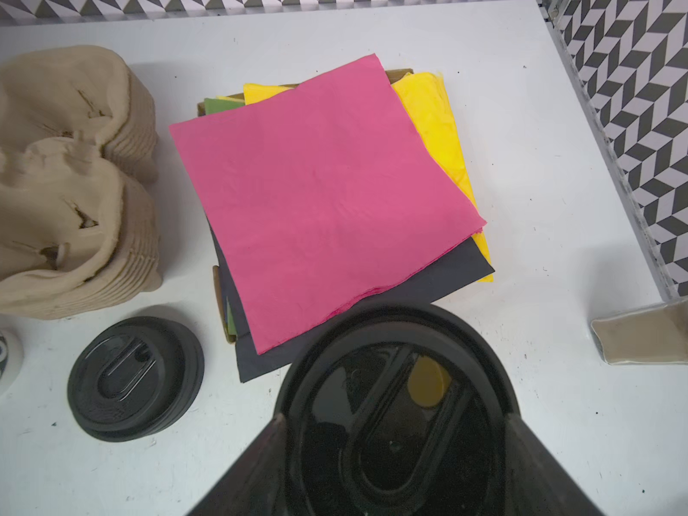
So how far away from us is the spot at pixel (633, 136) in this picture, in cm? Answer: 34.1cm.
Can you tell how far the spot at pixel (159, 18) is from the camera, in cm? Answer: 42.6cm.
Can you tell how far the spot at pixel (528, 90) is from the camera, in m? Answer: 0.357m.
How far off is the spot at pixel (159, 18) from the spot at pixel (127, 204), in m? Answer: 0.322m.
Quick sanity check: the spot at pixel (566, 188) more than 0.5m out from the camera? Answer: No.
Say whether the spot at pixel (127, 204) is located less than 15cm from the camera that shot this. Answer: No.
